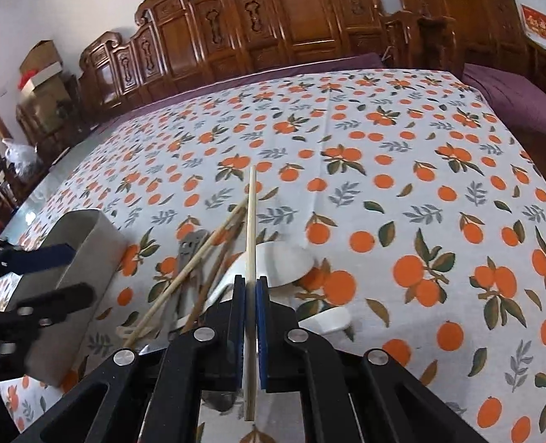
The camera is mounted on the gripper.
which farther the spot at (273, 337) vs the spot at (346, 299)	The spot at (346, 299).
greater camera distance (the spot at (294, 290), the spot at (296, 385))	The spot at (294, 290).
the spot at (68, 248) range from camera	15.4 cm.
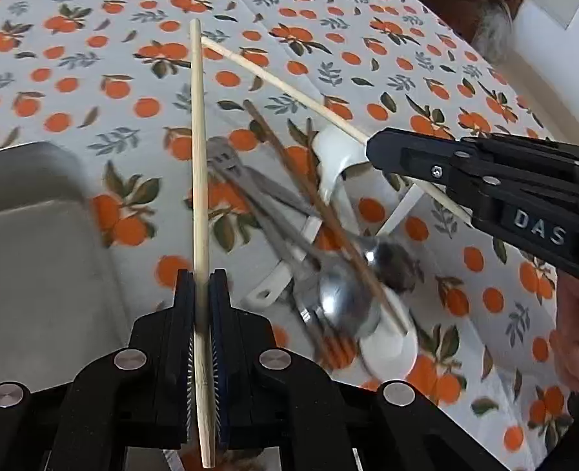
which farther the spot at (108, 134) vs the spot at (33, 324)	The spot at (108, 134).
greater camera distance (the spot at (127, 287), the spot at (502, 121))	The spot at (502, 121).
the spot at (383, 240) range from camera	25.4 cm.
